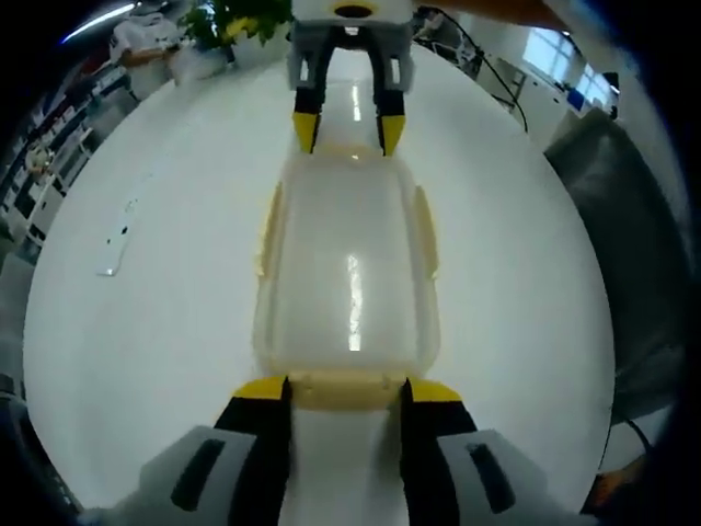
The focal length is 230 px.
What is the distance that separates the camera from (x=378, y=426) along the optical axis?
0.114 meters

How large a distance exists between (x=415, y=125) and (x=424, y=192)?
0.122m

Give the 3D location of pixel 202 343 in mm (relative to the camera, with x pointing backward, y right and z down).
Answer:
(-131, -100, 49)

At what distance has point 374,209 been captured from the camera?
166mm

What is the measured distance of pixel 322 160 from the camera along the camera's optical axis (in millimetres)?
193

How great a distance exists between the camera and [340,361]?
0.396 ft

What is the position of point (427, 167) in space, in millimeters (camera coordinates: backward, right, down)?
(-200, 79, -102)

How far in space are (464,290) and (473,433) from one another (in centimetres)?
11.2

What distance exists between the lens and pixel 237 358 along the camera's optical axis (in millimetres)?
128

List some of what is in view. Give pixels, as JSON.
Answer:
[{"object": "table", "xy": [142, 329]}]

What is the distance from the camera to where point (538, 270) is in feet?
0.516

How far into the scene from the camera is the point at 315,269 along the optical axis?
143mm

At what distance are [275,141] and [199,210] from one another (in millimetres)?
110

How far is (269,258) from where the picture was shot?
0.483ft

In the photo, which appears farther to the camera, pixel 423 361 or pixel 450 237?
pixel 450 237

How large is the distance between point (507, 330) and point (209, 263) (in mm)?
230

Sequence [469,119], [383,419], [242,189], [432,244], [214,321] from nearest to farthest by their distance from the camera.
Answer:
[383,419] < [214,321] < [432,244] < [242,189] < [469,119]

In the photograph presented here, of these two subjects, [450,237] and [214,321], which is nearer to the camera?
[214,321]
